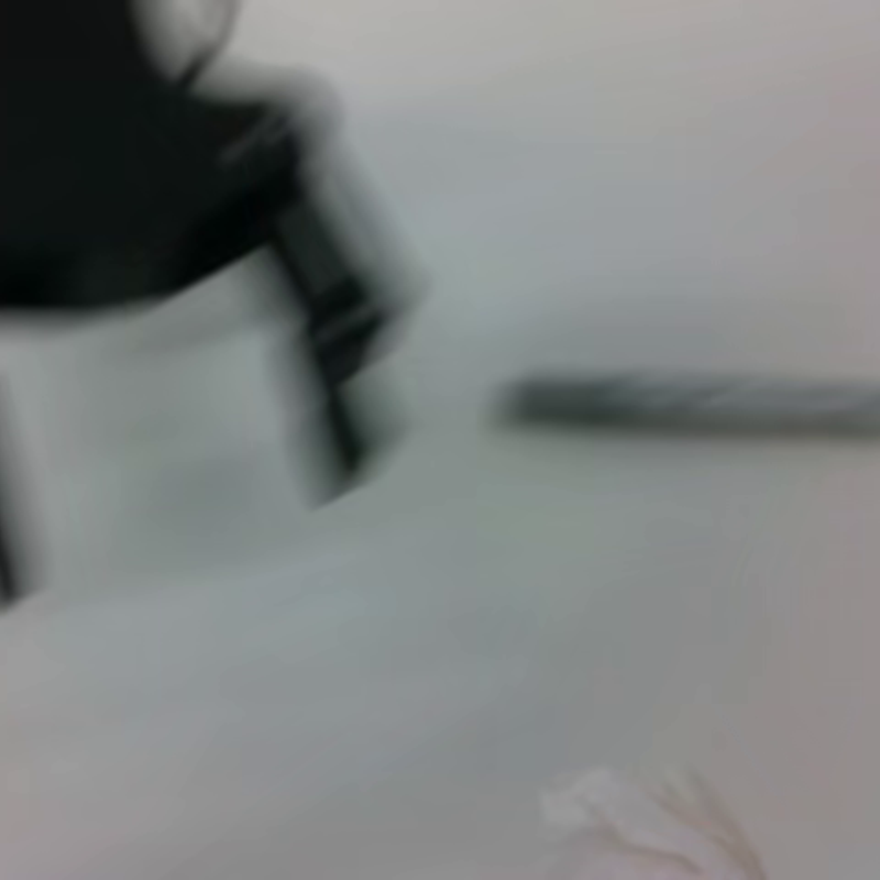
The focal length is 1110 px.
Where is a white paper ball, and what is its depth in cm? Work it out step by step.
Location: (637, 825)
Endpoints: (543, 825), (737, 825)
Apparent span = 737 - 543 = 194 px
Real span ≈ 4.3 cm
Depth = focal length * real span / apparent span = 1110 * 4.3 / 194 = 24.6 cm
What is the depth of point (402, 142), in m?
0.384
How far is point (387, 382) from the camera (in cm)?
32.9
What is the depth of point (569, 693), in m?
0.272
